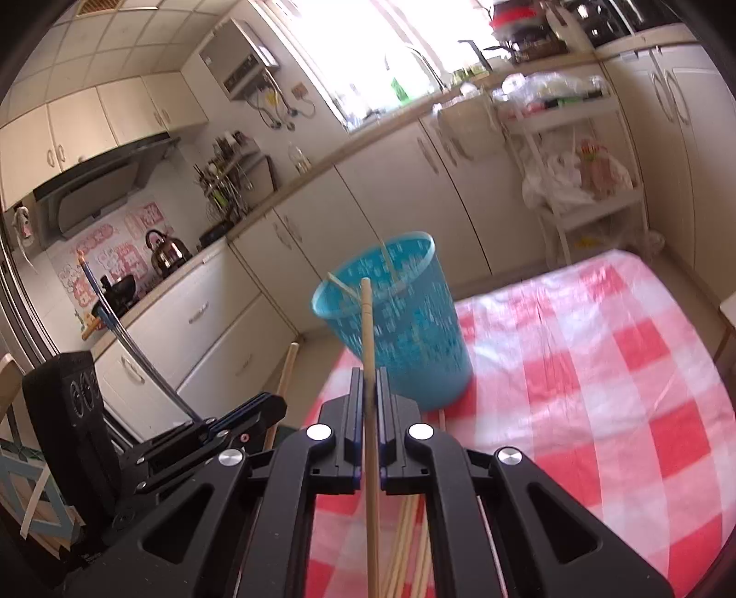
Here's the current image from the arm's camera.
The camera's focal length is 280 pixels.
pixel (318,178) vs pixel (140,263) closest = pixel (318,178)
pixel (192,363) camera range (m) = 1.05
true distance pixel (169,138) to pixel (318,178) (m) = 1.07
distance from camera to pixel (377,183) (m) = 0.99
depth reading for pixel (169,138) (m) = 1.11
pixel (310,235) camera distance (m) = 1.21
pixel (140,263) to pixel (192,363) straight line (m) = 0.88
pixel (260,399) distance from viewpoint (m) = 0.17
